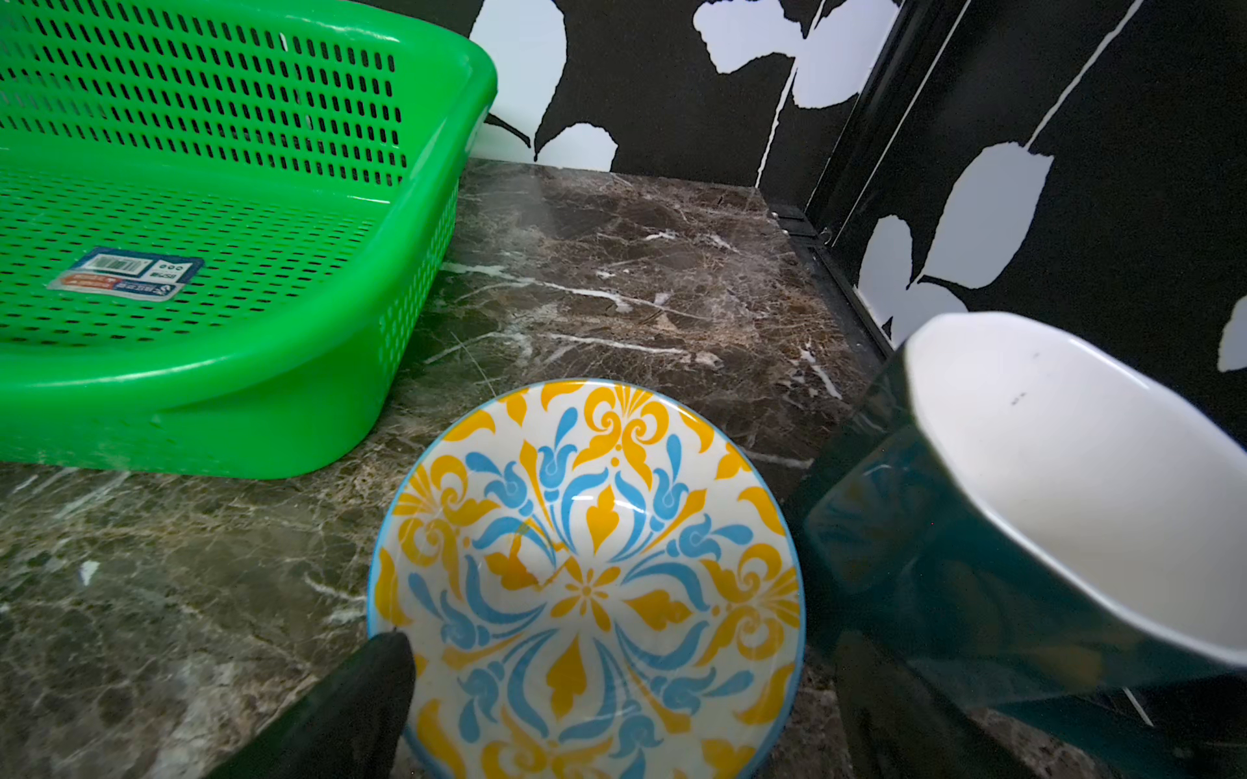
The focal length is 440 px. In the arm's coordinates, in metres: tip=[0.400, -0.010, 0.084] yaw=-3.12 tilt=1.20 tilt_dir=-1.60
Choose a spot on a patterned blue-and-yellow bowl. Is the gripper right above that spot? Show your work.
Patterned blue-and-yellow bowl: at (586, 577)
Spot straight below the gripper: (596, 702)
Offset right in the picture ≈ -0.004 m
Offset up in the picture ≈ 0.038 m
Picture right, in the arm's axes = (cos(yaw), sin(yaw)) = (cos(-3.12), sin(-3.12)) = (-1.000, -0.022)
Picture up, in the arm's axes = (-sin(yaw), cos(yaw)) = (0.022, -1.000)
Move = offset right × picture right + offset up × picture up = -0.004 × (-1.000, -0.022) + 0.038 × (0.022, -1.000) = (0.005, -0.038) m
New position = tip + move = (0.400, -0.010) + (0.005, -0.038) = (0.405, -0.048) m
Length of the move = √(0.005² + (-0.038)²) = 0.038 m
Lined up (within 0.02 m)? 0.038 ≥ 0.02, so no
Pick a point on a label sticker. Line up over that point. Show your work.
Label sticker: at (114, 271)
Spot straight below the gripper: (596, 702)
Offset right in the picture ≈ -0.262 m
Offset up in the picture ≈ 0.174 m
Picture right, in the arm's axes = (cos(yaw), sin(yaw)) = (cos(-3.12), sin(-3.12)) = (-1.000, -0.022)
Picture up, in the arm's axes = (-sin(yaw), cos(yaw)) = (0.022, -1.000)
Move = offset right × picture right + offset up × picture up = -0.262 × (-1.000, -0.022) + 0.174 × (0.022, -1.000) = (0.266, -0.168) m
New position = tip + move = (0.400, -0.010) + (0.266, -0.168) = (0.666, -0.178) m
Length of the move = √(0.266² + (-0.168)²) = 0.315 m
Lined up before the move (within 0.02 m)? 0.315 ≥ 0.02, so no
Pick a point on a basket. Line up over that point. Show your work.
Basket: at (253, 139)
Spot straight below the gripper: (596, 702)
Offset right in the picture ≈ -0.231 m
Offset up in the picture ≈ 0.272 m
Picture right, in the arm's axes = (cos(yaw), sin(yaw)) = (cos(-3.12), sin(-3.12)) = (-1.000, -0.022)
Picture up, in the arm's axes = (-sin(yaw), cos(yaw)) = (0.022, -1.000)
Move = offset right × picture right + offset up × picture up = -0.231 × (-1.000, -0.022) + 0.272 × (0.022, -1.000) = (0.237, -0.267) m
New position = tip + move = (0.400, -0.010) + (0.237, -0.267) = (0.637, -0.277) m
Length of the move = √(0.237² + (-0.267)²) = 0.357 m
Lined up before the move (within 0.02 m)? 0.357 ≥ 0.02, so no
